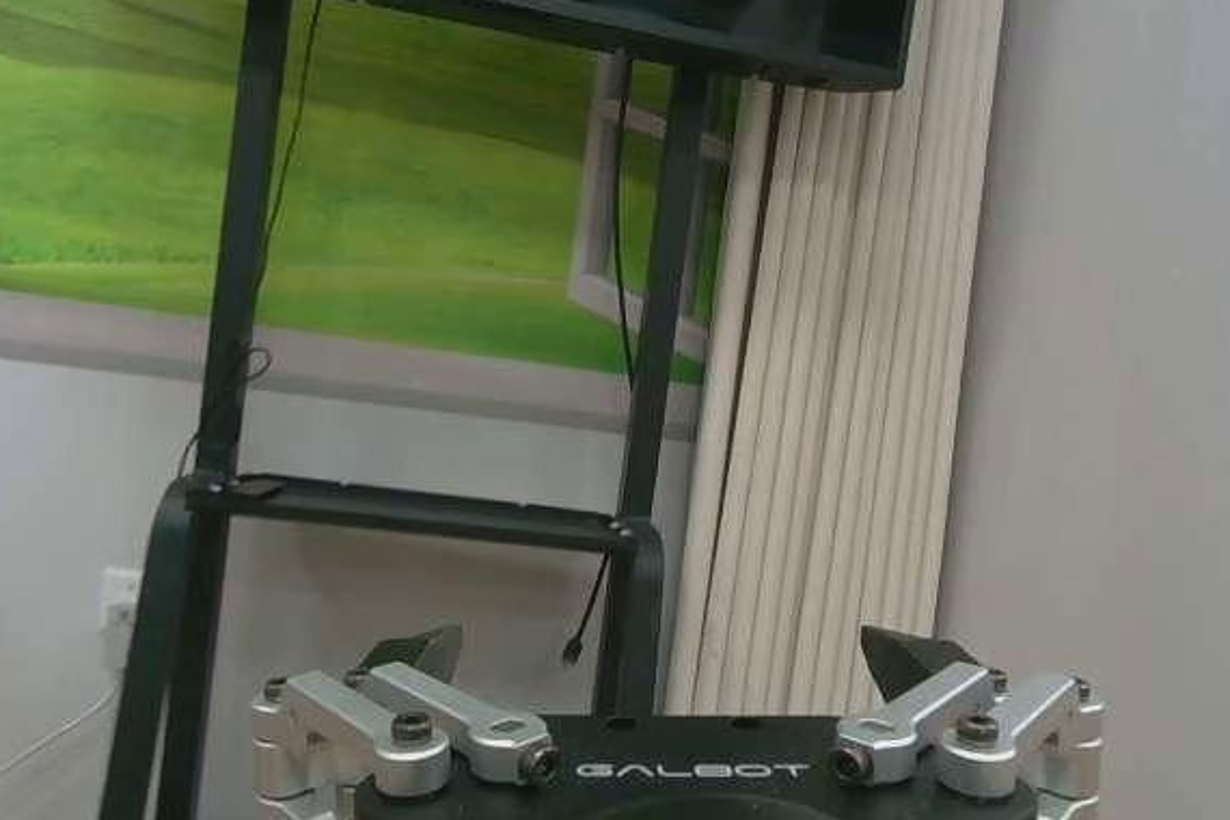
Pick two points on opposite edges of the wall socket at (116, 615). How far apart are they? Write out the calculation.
True span ≈ 12.7 cm
Endpoints: (110, 667), (123, 568)
Span in pixels = sqrt((123 - 110)^2 + (667 - 568)^2) = 100 px
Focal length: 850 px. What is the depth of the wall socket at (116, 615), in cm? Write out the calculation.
Distance from the camera = focal length * true span / span in pixels = 850 * 12.7 / 100 = 108.0 cm
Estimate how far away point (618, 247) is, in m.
1.213
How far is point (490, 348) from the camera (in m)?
1.188
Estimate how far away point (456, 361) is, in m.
1.179
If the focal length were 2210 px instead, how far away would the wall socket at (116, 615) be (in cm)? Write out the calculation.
Distance from the camera = focal length * true span / span in pixels = 2210 * 12.7 / 100 = 280.7 cm
